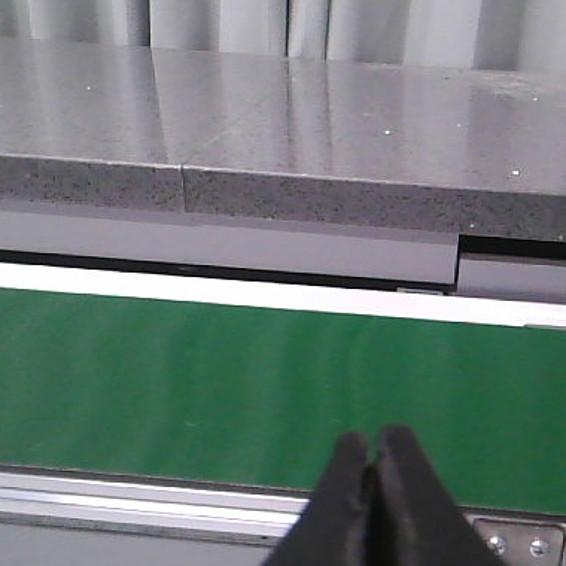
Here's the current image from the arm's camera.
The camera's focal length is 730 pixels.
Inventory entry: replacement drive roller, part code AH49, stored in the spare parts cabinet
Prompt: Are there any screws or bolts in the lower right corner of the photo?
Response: Yes, there are

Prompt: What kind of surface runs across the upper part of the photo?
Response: It is a shiny, speckled stone-like countertop.

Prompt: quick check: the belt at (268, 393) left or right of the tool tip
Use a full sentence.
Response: Relative to the end effector, the belt at (268, 393) falls on the left.

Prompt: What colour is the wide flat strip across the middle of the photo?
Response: Green

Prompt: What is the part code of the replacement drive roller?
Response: AH49

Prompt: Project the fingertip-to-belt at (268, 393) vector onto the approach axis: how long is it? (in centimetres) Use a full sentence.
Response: Projected onto the approach axis, the distance from the fingertips to the belt at (268, 393) comes to 20.5 cm.

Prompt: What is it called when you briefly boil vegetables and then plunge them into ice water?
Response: Blanching

